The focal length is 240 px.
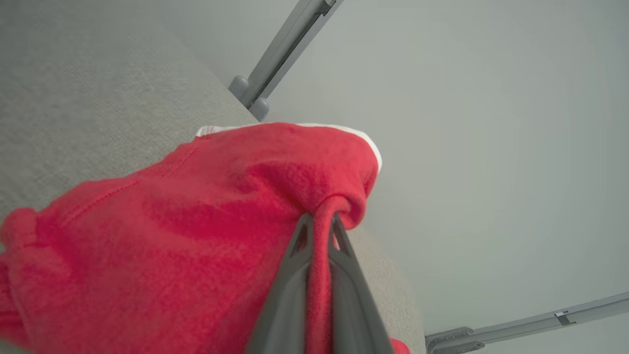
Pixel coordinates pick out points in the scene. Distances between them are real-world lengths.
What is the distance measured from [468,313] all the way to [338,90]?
2.718ft

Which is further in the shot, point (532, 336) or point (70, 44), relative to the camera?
point (532, 336)

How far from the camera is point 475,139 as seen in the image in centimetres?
53.5

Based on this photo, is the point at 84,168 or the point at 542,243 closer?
the point at 84,168

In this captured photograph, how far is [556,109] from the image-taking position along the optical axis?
461mm

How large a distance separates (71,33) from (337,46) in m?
0.461

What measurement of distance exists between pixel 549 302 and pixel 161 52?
1.078 m

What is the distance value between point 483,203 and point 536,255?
0.729 ft

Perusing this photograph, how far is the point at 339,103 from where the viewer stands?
58.6 centimetres

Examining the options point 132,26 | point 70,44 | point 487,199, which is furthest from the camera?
point 487,199

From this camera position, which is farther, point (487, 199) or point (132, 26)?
point (487, 199)

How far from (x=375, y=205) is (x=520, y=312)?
1.921 ft

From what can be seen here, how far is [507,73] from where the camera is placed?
45.9cm

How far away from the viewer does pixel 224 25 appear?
57.2cm

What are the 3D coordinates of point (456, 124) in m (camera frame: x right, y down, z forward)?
(0.316, -0.161, 0.533)

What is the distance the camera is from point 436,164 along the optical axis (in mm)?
589

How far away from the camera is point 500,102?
48.6 centimetres

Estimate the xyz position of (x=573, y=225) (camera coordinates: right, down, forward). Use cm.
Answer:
(63.0, 7.0, 55.8)

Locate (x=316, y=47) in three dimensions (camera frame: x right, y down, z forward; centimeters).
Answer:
(0.6, -33.6, 54.0)

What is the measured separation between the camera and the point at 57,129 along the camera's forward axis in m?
0.152

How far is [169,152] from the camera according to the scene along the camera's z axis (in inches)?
7.90

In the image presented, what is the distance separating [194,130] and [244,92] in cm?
45.6

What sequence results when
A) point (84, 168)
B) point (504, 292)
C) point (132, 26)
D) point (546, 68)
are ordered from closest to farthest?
1. point (84, 168)
2. point (132, 26)
3. point (546, 68)
4. point (504, 292)
